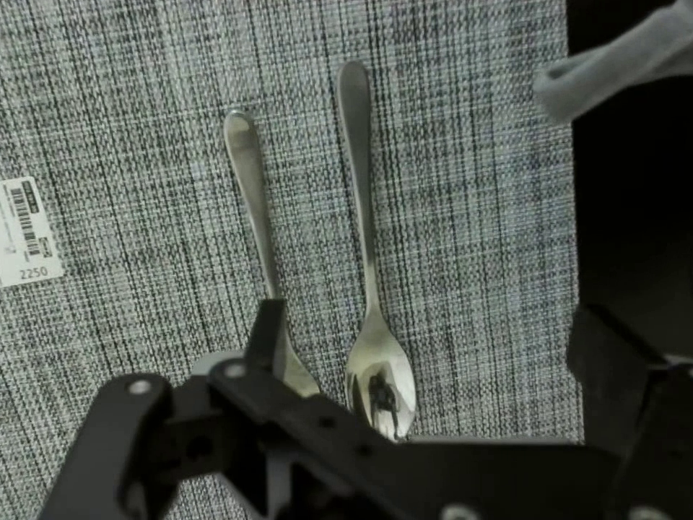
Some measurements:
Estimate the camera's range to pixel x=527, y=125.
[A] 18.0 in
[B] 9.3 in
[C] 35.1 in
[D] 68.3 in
B
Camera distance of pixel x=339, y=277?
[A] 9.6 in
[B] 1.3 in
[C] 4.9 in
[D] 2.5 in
A
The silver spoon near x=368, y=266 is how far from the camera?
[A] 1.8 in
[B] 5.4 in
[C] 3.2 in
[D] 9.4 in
D
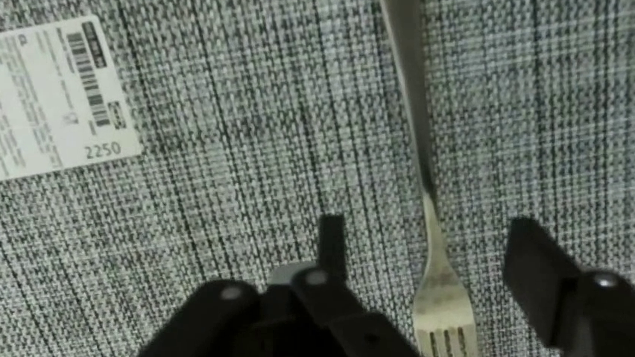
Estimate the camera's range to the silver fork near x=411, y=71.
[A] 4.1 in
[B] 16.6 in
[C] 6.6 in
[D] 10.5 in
C
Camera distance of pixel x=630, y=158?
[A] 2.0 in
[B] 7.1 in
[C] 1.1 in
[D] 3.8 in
B
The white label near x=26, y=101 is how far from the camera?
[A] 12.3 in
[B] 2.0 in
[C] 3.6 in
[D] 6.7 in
D
